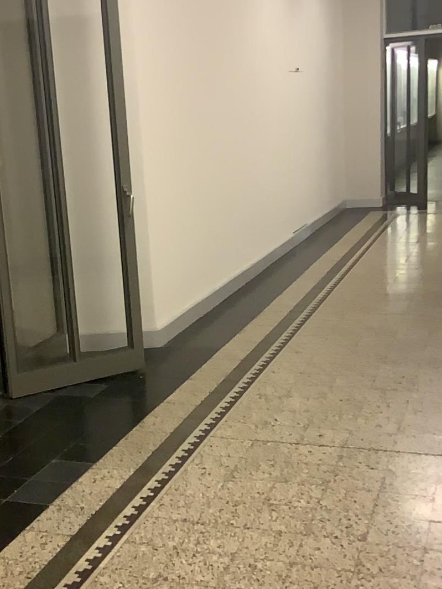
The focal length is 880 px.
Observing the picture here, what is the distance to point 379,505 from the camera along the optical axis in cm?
327

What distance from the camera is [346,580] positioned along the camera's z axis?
9.10 ft

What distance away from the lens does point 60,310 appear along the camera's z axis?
15.7ft

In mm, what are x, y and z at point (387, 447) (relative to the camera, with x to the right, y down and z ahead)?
(707, 652, 3796)

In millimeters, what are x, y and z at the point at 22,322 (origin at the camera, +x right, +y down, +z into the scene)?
(-1059, 152, 4645)

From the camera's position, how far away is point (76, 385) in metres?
4.83

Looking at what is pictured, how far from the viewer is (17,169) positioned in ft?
15.1

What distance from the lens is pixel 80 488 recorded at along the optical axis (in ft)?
11.5

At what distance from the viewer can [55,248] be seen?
15.5 ft

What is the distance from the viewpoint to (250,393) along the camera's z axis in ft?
15.0

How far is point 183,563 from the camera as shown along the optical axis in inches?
115
